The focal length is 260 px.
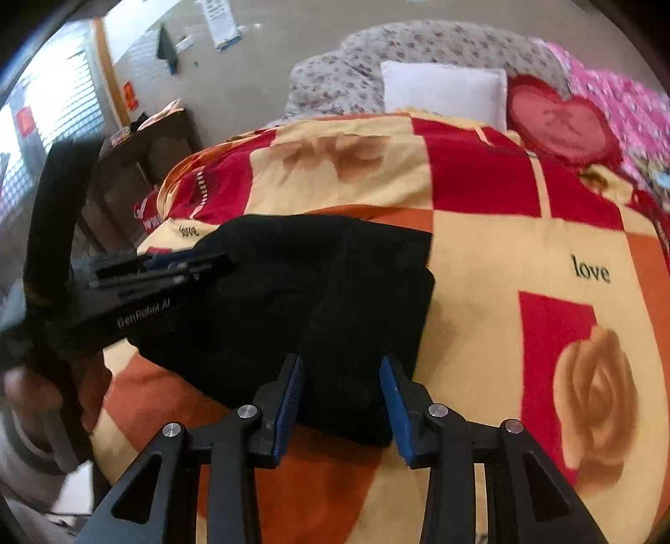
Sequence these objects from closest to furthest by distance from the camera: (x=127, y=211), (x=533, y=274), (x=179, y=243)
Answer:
1. (x=533, y=274)
2. (x=179, y=243)
3. (x=127, y=211)

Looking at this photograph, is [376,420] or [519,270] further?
[519,270]

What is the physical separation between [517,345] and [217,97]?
1.818m

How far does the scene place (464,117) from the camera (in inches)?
20.47

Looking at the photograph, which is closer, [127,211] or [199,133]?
[199,133]

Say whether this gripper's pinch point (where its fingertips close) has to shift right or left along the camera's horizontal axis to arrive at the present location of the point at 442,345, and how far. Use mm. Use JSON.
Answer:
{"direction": "right", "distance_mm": 71}

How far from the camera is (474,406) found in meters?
0.133

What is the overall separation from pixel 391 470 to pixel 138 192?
8.700 ft

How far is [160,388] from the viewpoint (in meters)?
0.178

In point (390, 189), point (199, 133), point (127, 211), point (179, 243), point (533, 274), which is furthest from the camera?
point (127, 211)

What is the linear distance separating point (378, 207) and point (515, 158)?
0.177 meters

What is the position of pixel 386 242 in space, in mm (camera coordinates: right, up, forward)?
(30, 33, 152)

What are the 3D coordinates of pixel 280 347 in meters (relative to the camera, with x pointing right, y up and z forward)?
(-0.031, -0.028, 0.141)

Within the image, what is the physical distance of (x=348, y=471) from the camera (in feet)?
0.407

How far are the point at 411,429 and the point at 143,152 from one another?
8.352 feet

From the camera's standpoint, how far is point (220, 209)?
0.357 meters

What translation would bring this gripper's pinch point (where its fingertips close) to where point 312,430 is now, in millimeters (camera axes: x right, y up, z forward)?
(-16, -46, 15)

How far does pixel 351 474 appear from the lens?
122 millimetres

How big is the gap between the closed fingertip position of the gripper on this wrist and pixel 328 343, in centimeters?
1.4

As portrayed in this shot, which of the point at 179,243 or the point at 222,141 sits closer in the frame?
the point at 179,243

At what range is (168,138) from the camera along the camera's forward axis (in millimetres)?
1182

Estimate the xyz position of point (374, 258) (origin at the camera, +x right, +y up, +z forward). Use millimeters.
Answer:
(22, 23, 149)

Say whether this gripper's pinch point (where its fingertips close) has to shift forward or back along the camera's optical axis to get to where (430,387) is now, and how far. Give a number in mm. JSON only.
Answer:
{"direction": "forward", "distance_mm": 19}

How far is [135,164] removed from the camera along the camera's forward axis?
1563 millimetres

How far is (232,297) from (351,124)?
39.5 cm

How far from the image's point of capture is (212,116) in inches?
48.54

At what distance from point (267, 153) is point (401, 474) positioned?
404 millimetres
